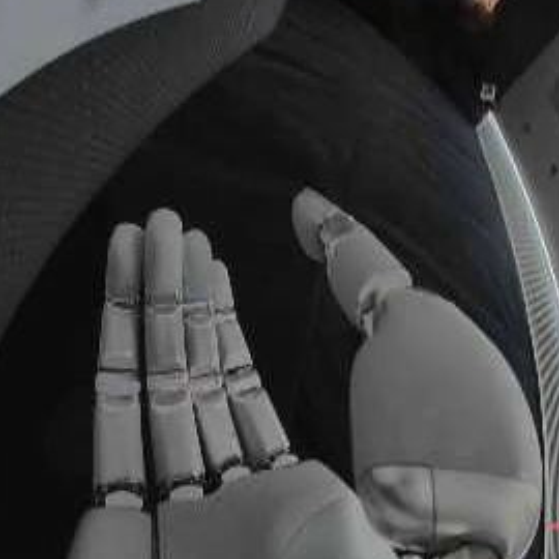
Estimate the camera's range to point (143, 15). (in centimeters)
Approx. 19.4 centimeters
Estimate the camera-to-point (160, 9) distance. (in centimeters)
Approx. 20.9 centimeters
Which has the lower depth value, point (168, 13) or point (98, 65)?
Point (98, 65)
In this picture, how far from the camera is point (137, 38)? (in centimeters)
Approx. 20.8 centimeters
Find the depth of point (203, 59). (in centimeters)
Approx. 36.9 centimeters
